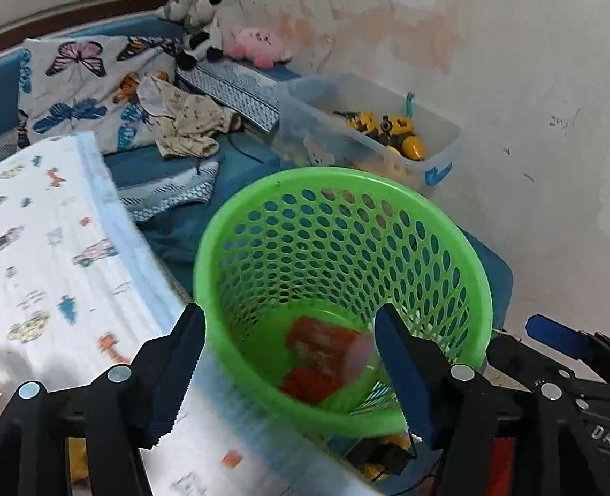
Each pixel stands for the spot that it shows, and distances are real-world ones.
As the crow flies, the spot at (508, 190) to the spot at (340, 229) is 61.3 centimeters.
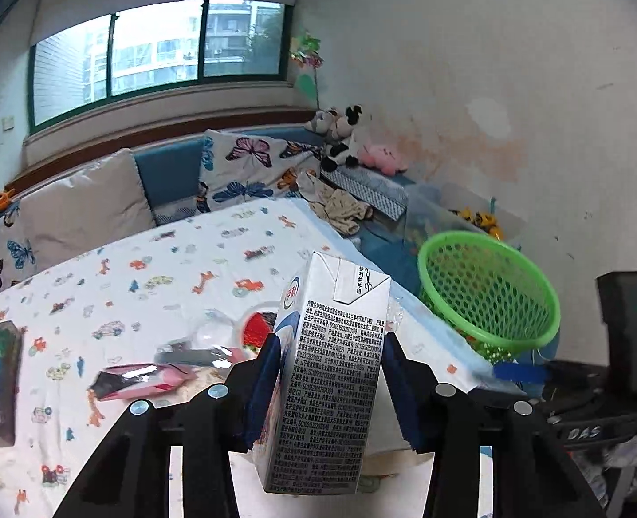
As the crow flies, the spot at (286, 41) to the spot at (108, 377) is 234.2 centimeters.
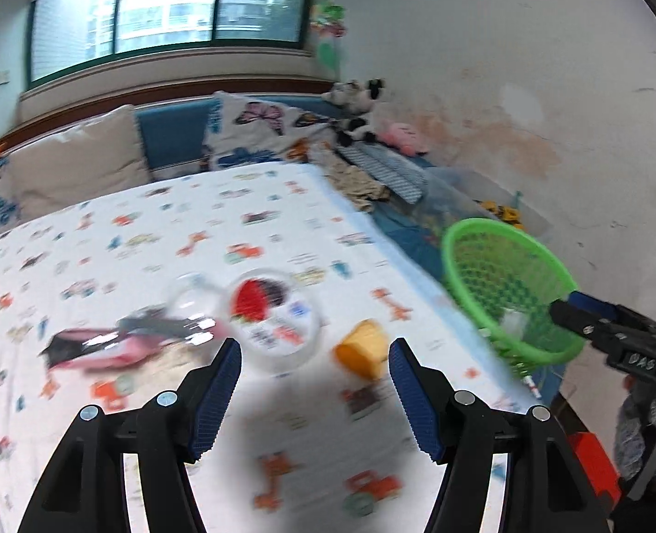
As the crow flies, the spot at (189, 124) to the spot at (77, 185) is 51.9 centimeters.
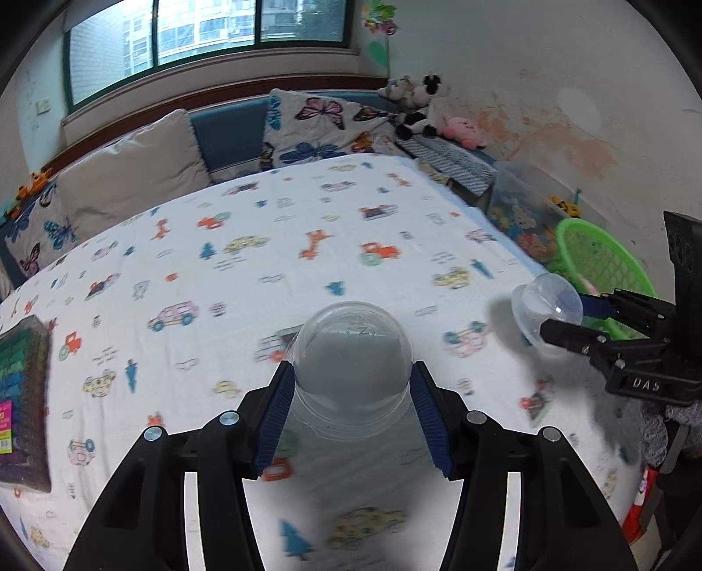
As the crow flies, the spot at (156, 445) to the spot at (271, 75) is 186.8 centimeters.
